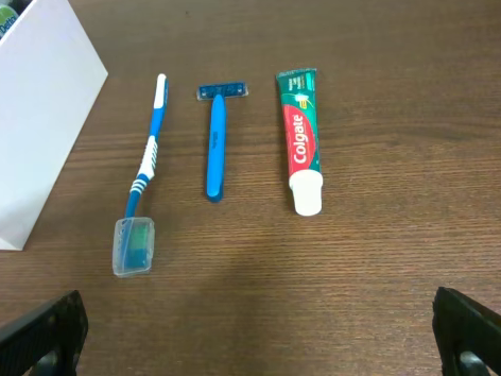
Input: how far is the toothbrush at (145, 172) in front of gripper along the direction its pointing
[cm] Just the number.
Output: 15.7
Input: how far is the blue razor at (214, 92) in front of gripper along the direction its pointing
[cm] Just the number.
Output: 23.3
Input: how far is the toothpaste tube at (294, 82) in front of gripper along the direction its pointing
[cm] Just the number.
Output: 22.0
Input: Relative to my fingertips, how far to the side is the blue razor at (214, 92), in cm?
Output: left: 3.3
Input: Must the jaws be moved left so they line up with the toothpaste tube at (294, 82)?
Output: nope
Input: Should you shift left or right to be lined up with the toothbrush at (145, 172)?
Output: left
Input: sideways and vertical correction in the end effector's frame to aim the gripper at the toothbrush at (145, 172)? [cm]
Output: left: 7.7, then down: 2.5
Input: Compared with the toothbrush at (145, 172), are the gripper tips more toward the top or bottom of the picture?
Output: bottom
